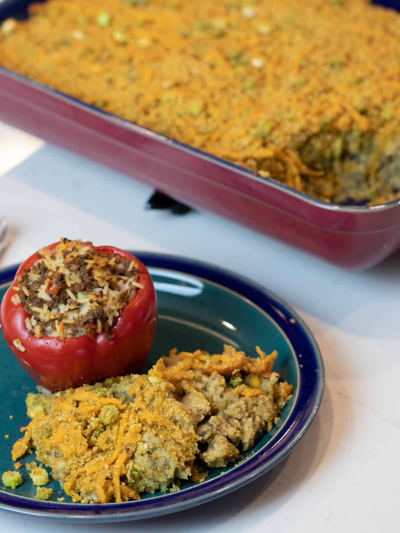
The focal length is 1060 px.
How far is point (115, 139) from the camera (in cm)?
74.3
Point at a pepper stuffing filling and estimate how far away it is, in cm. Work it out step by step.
Pixel: (76, 290)
Opposite edges: (15, 304), (137, 274)
Span in the image = sqrt((137 - 15)^2 + (304 - 274)^2) = 126 px
Real span ≈ 6.9 cm
Distance from the camera = focal length * real span / span in the image = 1060 * 6.9 / 126 = 58.0 cm
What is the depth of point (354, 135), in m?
0.769
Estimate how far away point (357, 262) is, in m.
0.695
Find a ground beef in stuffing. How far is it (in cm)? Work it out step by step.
Pixel: (155, 425)
Opposite edges: (14, 459), (292, 386)
Span in the image = sqrt((292 - 14)^2 + (459 - 386)^2) = 287 px
Real span ≈ 15.4 cm
Distance from the camera = focal length * real span / span in the image = 1060 * 15.4 / 287 = 56.9 cm
